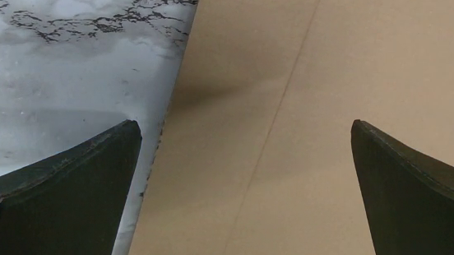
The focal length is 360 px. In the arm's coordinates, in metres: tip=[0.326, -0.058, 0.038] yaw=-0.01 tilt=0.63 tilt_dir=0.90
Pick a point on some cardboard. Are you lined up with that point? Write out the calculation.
Cardboard: at (423, 49)
Going straight down, the gripper lands at: (225, 105)
Offset right in the image ≈ 0.125 m
Offset up in the image ≈ 0.013 m
Image right, in the arm's axes = (cos(yaw), sin(yaw)) = (cos(-0.01), sin(-0.01)) = (1.000, -0.010)
Image up, in the arm's axes = (-sin(yaw), cos(yaw)) = (0.010, 1.000)
Move = offset right × image right + offset up × image up = 0.125 × (1.000, -0.010) + 0.013 × (0.010, 1.000) = (0.125, 0.012) m
Target = tip + move = (0.326, -0.058) + (0.125, 0.012) = (0.451, -0.046) m
Distance to move = √(0.125² + 0.012²) = 0.126 m
Lined up (within 0.02 m)? 0.126 ≥ 0.02, so no
